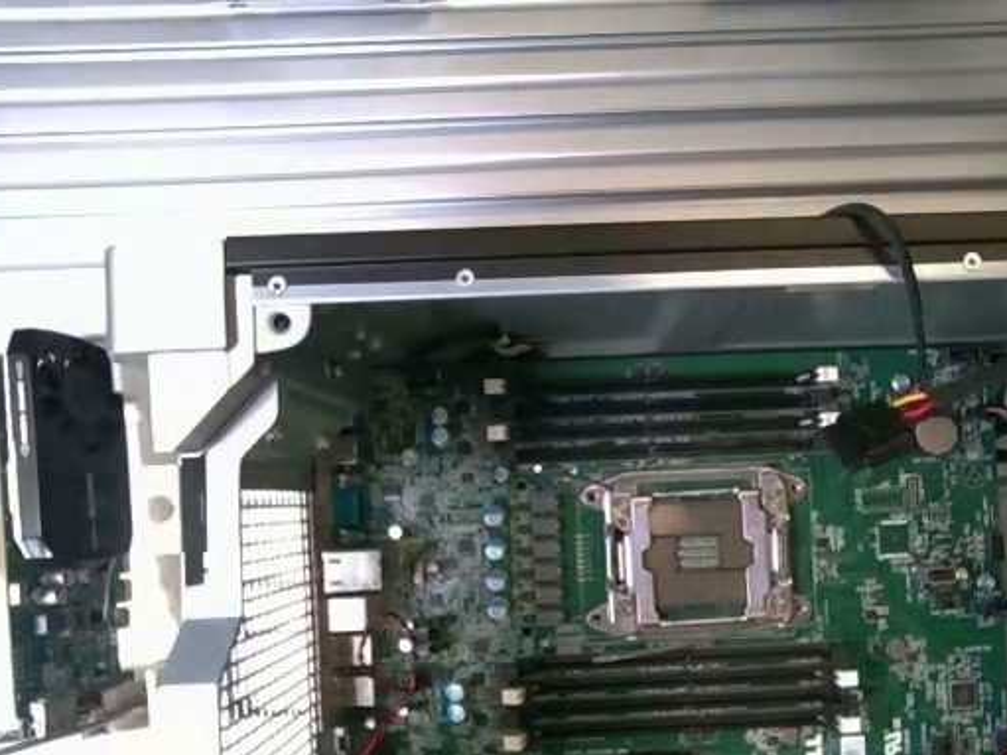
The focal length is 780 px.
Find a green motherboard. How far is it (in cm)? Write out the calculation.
Position in the image: (633, 560)
Edges: (386, 628), (1004, 610)
Size in the image = sqrt((1004 - 386)^2 + (628 - 610)^2) = 618 px
Physical size ≈ 28.4 cm
Depth = focal length * physical size / size in the image = 780 * 28.4 / 618 = 35.8 cm
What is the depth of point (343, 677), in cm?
34.0
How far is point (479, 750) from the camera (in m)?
0.358
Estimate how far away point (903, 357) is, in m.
0.367
